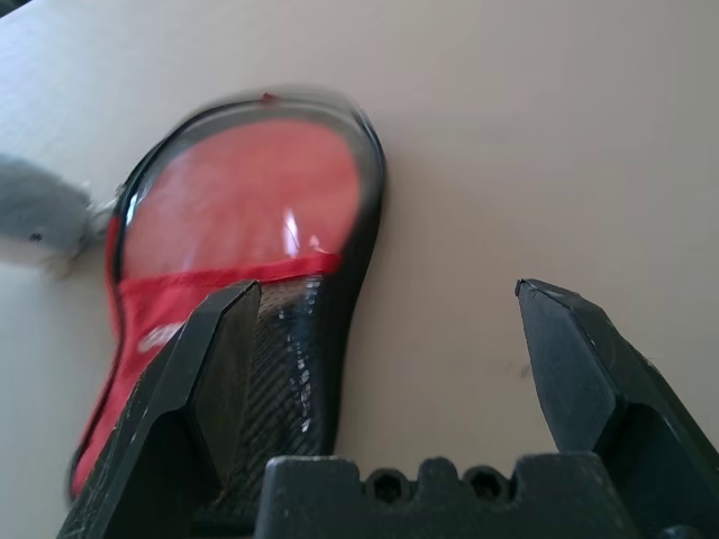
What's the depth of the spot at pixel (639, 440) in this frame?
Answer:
7.5 cm.
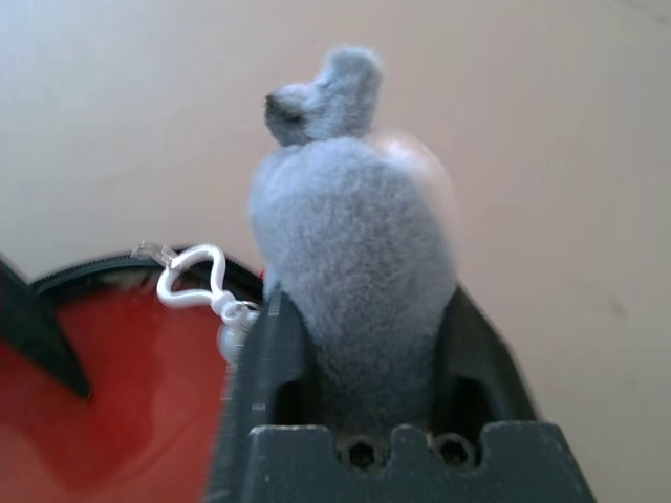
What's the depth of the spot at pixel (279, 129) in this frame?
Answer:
10.8 cm.
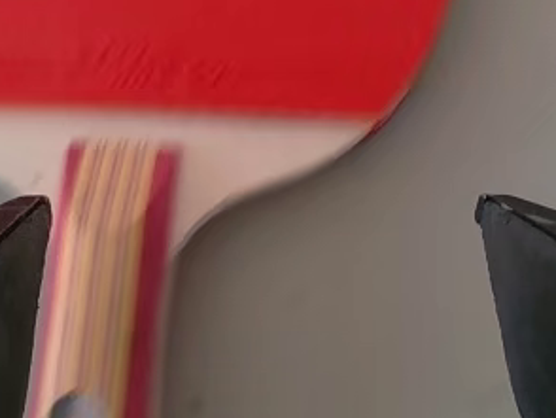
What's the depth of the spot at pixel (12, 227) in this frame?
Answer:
10.2 cm.
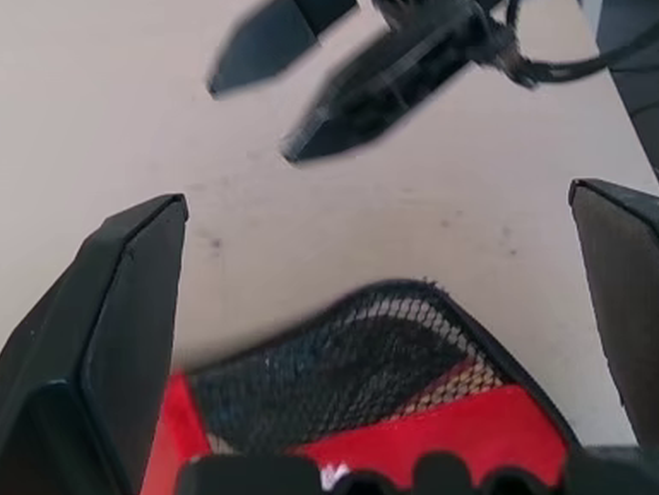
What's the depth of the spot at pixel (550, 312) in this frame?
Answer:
30.1 cm.
